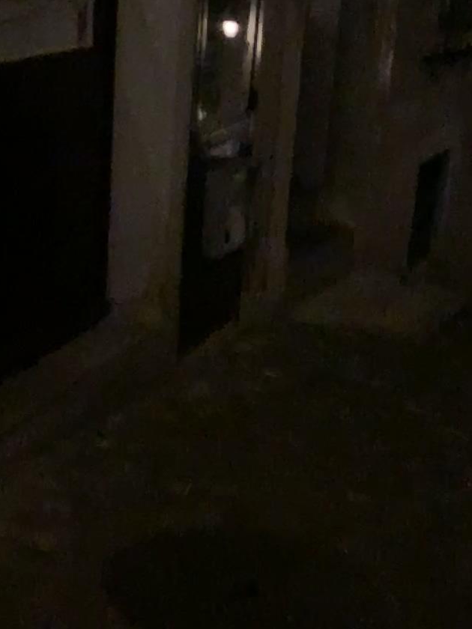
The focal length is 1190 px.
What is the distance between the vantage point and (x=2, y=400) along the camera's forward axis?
11.3 feet

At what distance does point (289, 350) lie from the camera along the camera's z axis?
15.9ft

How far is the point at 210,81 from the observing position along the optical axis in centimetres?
439

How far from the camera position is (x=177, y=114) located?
3.90m

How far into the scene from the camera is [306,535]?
3.12m

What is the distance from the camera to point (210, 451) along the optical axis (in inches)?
142

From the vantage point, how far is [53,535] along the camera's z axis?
288cm

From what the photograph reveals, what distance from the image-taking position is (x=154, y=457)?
349cm

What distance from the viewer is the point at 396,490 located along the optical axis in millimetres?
3511
